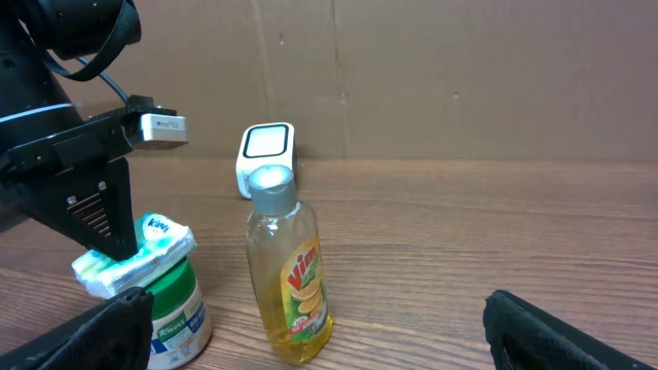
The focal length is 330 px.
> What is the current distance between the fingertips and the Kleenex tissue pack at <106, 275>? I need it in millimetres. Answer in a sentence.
From the fingertips, the distance to the Kleenex tissue pack at <106, 275> comes to 208 mm.
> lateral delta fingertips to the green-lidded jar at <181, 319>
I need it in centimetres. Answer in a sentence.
The side offset from the fingertips to the green-lidded jar at <181, 319> works out to 11 cm to the left.
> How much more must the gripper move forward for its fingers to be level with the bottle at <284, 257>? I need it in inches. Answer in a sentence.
Along where the gripper points, the separation between its tips and the bottle at <284, 257> is 4 in.
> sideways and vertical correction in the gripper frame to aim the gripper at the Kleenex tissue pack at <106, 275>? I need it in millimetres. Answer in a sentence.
The gripper should go 155 mm to the left and 84 mm down.
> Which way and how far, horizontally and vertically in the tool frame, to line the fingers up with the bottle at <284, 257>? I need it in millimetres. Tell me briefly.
Go 29 mm to the left and 67 mm down.
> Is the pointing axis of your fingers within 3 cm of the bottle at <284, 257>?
nope
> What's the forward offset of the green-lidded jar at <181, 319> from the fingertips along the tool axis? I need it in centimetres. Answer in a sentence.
For the fingertips to be even with the green-lidded jar at <181, 319>, the arm must advance 12 cm.
